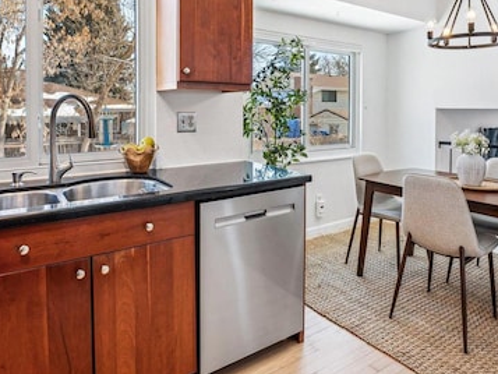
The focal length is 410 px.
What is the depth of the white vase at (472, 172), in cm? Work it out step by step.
Edges: (471, 153), (471, 186)
Physical size ≈ 21.5 cm
Apparent size = 186 − 153 = 33 px
Depth = focal length × physical size / apparent size = 410 × 21.5 / 33 = 267.1 cm
